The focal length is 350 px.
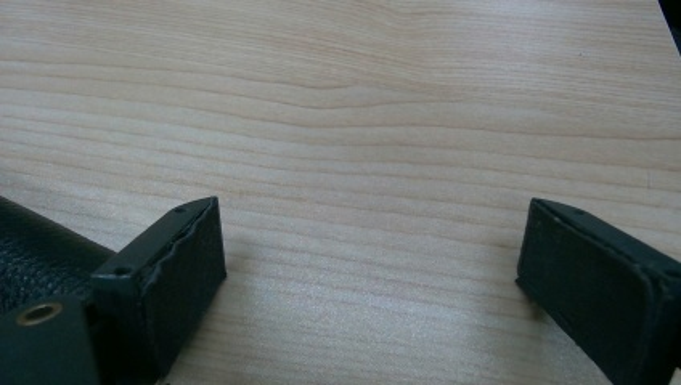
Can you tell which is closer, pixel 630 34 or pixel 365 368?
pixel 365 368

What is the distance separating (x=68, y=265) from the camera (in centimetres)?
7.3

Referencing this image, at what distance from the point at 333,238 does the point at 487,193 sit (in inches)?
2.00

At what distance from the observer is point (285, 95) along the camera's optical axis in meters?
0.131

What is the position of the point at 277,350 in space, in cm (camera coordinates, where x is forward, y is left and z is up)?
(8.9, 1.6, -4.1)

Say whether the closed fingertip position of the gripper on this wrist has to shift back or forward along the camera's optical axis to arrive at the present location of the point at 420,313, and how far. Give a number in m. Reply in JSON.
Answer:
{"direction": "back", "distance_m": 0.019}

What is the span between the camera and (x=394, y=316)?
93 mm

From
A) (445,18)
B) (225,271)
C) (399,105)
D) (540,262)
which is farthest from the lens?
(445,18)

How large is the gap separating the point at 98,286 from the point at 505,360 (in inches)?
3.58

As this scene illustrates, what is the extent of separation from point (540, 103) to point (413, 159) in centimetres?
5.5

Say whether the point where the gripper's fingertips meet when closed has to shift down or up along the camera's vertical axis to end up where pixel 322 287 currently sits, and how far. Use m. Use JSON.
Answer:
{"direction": "down", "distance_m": 0.020}

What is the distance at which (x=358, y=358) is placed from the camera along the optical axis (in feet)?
0.289

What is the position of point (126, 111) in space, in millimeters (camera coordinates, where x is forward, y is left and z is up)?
(128, 79, 30)

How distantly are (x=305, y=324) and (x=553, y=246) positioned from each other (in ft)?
0.204

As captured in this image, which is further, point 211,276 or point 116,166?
point 116,166

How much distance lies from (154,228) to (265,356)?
4.3 cm

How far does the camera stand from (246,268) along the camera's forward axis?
0.327 ft

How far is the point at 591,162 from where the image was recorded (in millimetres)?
115

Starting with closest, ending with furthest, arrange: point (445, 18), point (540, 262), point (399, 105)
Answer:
point (540, 262) < point (399, 105) < point (445, 18)

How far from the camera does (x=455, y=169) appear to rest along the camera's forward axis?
0.114 metres

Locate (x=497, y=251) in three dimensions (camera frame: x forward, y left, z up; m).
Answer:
(0.101, -0.046, -0.017)

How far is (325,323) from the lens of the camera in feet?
0.303

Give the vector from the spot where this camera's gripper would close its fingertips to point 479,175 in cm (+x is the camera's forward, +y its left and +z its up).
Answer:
(0.1, -3.6, 1.2)

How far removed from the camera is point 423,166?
0.378 ft

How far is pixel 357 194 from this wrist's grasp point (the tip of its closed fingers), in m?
0.007

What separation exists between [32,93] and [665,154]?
0.751 feet

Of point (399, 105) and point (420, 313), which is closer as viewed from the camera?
point (420, 313)
